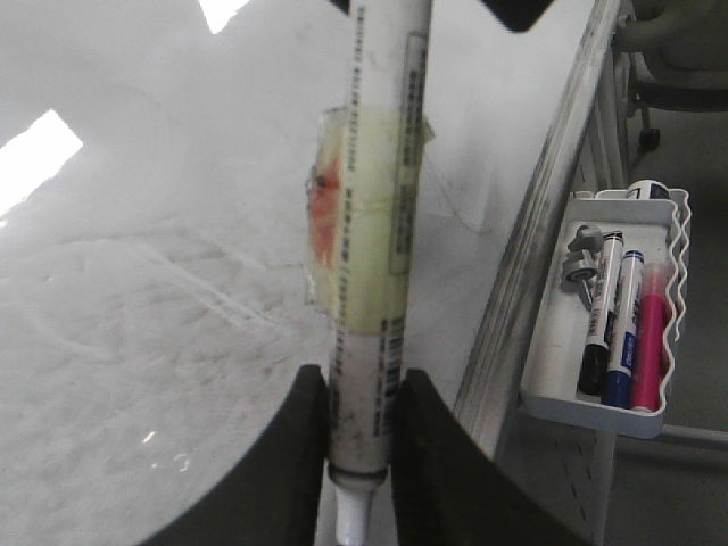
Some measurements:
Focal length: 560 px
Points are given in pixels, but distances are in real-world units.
Query: The point at <220, 428> to the point at <412, 485>, how far?
Result: 9.5 cm
Query: Okay, the point at <168, 416> versus the point at <333, 162>: which one's closer to the camera?
Result: The point at <333, 162>
Query: How far into the scene is the white tray @ <546, 377>, counting from the camera?
Result: 39.4 cm
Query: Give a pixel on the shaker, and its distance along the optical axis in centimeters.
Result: Shaker not visible
Query: Can you see the marker? Answer yes or no.
Result: Yes
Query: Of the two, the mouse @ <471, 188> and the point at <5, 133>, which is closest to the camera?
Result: Can't see any mouse
